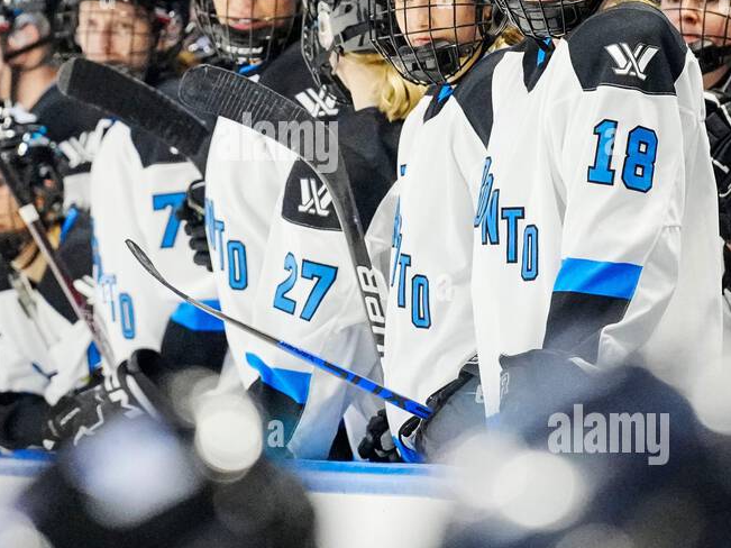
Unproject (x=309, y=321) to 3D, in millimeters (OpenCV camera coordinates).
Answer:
(-93, 79, 3852)

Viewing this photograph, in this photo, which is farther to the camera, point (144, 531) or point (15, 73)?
point (15, 73)

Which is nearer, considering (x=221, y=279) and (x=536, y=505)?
(x=536, y=505)

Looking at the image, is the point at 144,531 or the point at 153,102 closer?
the point at 144,531

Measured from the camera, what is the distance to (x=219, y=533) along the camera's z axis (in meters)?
3.20

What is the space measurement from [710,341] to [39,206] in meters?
1.77

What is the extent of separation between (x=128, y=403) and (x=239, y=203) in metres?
0.40

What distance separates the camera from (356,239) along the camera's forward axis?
3.80m

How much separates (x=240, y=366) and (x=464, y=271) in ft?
1.93

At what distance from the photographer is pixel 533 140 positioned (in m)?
3.29

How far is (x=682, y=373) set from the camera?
10.1 ft

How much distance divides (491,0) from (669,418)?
0.90m

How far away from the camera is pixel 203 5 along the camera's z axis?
13.6 ft

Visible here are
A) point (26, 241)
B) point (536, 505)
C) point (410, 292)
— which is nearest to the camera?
point (536, 505)

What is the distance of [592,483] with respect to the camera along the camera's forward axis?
2833 millimetres

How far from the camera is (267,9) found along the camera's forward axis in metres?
4.10

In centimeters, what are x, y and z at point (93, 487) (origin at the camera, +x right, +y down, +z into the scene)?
(-37, 29, 320)

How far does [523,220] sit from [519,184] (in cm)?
5

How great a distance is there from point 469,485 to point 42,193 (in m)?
1.79

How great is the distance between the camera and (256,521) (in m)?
3.23

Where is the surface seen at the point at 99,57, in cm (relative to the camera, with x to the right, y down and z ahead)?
(-52, -43, 455)

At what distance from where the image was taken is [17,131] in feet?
14.9

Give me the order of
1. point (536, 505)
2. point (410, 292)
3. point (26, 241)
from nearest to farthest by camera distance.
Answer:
point (536, 505) < point (410, 292) < point (26, 241)
